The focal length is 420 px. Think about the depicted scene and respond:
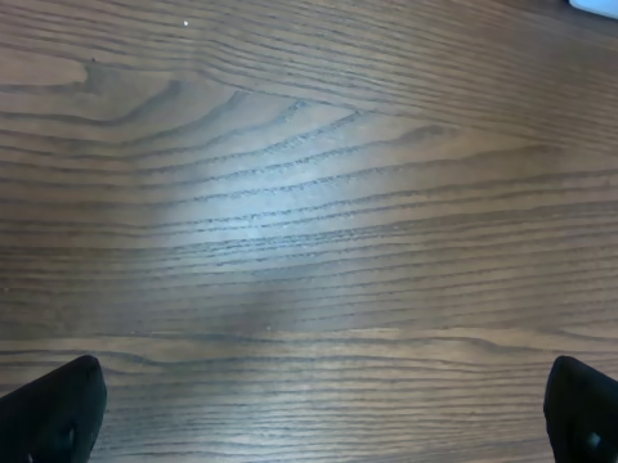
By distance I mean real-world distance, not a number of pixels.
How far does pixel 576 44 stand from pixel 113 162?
293 millimetres

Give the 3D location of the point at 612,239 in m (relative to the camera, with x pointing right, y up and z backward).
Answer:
(0.212, -0.006, -0.285)

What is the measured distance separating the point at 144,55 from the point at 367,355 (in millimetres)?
189

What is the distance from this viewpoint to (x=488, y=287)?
0.255 metres

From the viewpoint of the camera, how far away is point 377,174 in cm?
23.0

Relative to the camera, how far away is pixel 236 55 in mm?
206

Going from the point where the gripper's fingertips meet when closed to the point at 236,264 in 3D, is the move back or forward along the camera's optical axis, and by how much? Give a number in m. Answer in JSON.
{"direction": "forward", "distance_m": 0.114}

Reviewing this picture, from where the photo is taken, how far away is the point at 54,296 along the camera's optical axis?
186 millimetres

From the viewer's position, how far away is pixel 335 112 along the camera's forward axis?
0.729ft

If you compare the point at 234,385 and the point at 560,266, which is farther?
the point at 560,266

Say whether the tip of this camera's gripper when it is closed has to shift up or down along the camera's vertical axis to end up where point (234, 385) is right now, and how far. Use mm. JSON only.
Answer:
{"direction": "down", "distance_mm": 43}

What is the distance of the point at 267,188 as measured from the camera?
0.697ft

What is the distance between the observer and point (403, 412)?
0.785ft

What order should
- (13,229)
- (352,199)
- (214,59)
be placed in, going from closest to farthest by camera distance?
(13,229), (214,59), (352,199)

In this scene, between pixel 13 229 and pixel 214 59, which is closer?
pixel 13 229

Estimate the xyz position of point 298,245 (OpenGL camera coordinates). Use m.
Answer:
(-0.006, -0.007, -0.218)

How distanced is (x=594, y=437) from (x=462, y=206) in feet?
0.623

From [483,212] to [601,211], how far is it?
100 millimetres

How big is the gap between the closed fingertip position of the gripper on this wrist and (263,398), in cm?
13.3

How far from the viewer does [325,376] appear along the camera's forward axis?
0.736 ft

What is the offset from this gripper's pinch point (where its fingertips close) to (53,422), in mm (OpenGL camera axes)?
(-50, -2, 15)

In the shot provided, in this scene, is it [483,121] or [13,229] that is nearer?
[13,229]

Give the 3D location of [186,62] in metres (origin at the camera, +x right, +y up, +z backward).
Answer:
(-0.058, 0.081, -0.200)

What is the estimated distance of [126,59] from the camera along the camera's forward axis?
192 mm

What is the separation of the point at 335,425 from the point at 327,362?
3.6 cm

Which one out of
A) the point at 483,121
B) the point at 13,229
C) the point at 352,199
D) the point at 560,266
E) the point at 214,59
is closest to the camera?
the point at 13,229

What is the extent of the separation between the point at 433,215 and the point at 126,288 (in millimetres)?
167
